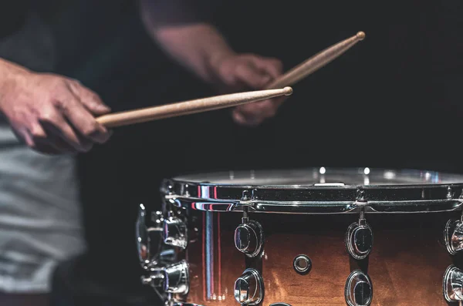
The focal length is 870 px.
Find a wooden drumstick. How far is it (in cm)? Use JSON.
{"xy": [189, 107], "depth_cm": 111.4}
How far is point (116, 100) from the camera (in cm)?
157.4
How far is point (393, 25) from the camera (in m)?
1.414
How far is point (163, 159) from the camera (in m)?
1.603
